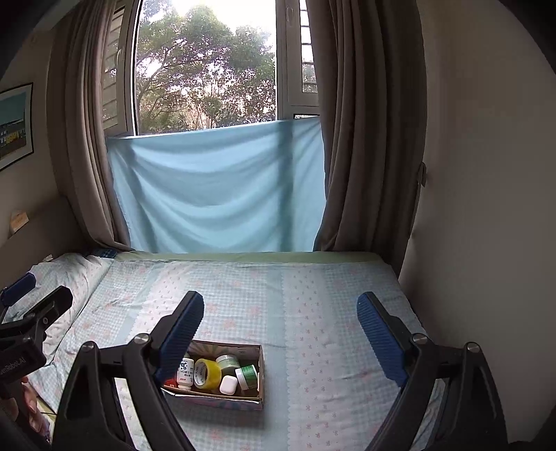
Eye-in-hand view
Give me the depth of pixel column 301, row 271. Give it in millimetres. Return JSON. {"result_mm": 931}
From this vantage point, how far off is pixel column 239, row 130, in millimetres? Return JSON. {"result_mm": 958}
the depth at pixel column 293, row 280, in millimetres? Return JSON. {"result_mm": 888}
closer to camera: pixel column 317, row 289 or pixel column 274, row 179? Return JSON. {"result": "pixel column 317, row 289"}
Between pixel column 124, row 195 and pixel column 367, row 95, what's the distance, in millimetres? Return JSON. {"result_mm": 1465}
